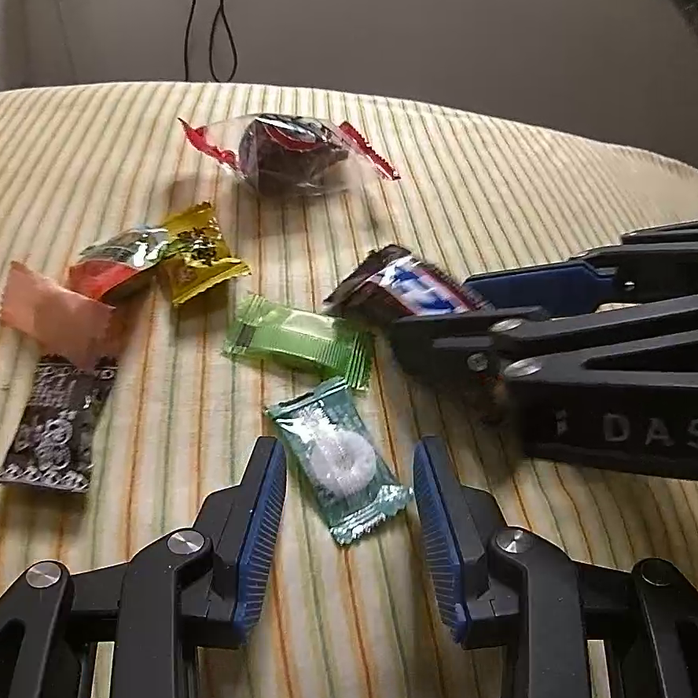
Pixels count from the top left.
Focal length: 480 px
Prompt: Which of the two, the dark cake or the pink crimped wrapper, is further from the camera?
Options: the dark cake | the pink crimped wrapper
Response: the dark cake

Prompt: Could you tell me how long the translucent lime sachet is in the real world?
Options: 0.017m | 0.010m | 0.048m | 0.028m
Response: 0.048m

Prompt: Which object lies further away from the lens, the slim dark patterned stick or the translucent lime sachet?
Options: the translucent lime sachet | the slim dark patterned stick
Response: the translucent lime sachet

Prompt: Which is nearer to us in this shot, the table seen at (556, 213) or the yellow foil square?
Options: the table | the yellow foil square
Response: the yellow foil square

